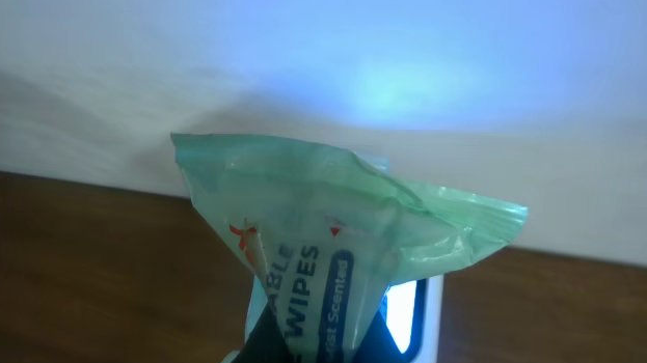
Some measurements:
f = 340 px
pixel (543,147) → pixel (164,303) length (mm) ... 296
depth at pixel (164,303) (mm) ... 273
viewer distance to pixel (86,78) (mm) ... 253
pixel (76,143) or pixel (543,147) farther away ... pixel (76,143)
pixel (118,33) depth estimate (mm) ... 212
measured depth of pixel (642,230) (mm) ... 231
